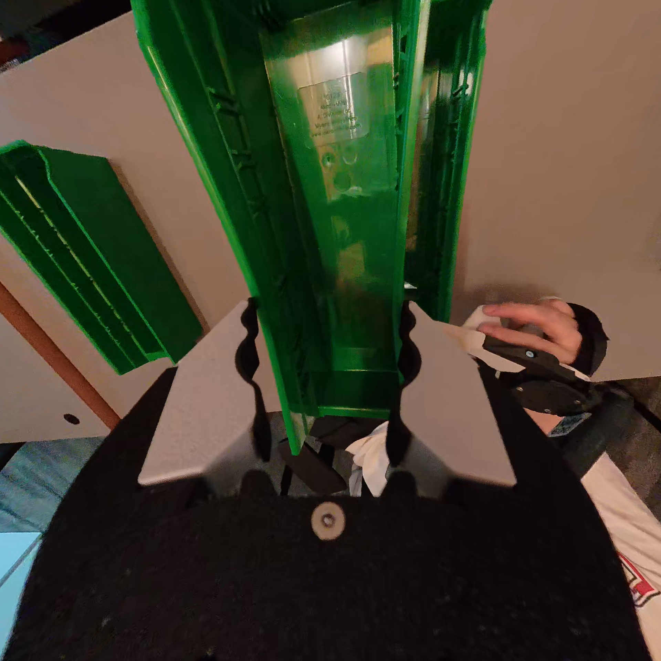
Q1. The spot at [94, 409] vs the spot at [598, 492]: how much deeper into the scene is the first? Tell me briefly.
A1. Looks like 188 mm.

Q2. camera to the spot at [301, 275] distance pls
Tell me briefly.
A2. Around 202 mm.

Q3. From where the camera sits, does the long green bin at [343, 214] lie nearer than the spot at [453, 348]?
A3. No.

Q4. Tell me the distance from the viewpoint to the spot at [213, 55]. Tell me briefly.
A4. Maybe 122 mm.

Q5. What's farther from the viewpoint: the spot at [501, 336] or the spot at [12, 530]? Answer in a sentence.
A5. The spot at [12, 530] is further away.

